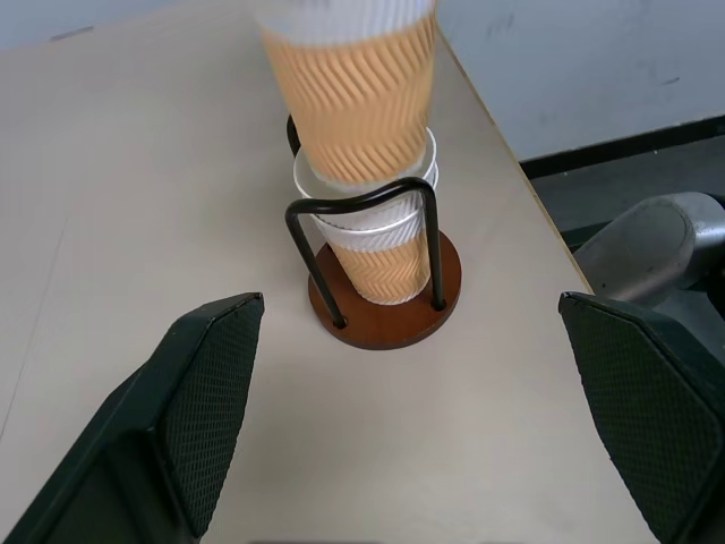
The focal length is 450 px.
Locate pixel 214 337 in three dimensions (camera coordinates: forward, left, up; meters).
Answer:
(0.076, 0.026, -0.011)

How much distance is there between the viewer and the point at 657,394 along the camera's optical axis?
0.228 ft

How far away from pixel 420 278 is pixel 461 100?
0.21 metres

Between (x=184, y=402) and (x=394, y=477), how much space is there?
201 mm

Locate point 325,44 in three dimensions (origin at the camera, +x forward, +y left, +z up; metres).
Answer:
(0.134, 0.011, 0.070)

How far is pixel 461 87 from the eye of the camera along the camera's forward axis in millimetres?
406

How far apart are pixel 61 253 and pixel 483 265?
1.149 feet

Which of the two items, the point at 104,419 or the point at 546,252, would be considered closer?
the point at 104,419

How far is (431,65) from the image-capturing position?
0.519 ft

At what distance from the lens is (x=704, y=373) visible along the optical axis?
0.209 feet

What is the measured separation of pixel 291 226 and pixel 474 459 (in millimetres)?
157

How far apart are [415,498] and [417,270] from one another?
0.12 metres

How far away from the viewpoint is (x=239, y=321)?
0.09 metres

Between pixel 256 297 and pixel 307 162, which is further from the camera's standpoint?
pixel 307 162

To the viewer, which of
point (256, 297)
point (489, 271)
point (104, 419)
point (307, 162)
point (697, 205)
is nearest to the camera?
point (104, 419)

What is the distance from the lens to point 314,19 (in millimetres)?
128

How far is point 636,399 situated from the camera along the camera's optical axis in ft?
0.25

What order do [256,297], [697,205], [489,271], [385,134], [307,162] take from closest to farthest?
1. [256,297]
2. [385,134]
3. [307,162]
4. [489,271]
5. [697,205]

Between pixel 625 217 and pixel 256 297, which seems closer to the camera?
pixel 256 297

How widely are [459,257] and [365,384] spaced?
106 millimetres

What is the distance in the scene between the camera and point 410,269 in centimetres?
25.6

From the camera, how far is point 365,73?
0.469ft

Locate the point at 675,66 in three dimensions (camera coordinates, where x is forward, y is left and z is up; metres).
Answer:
(1.030, -0.729, 0.486)
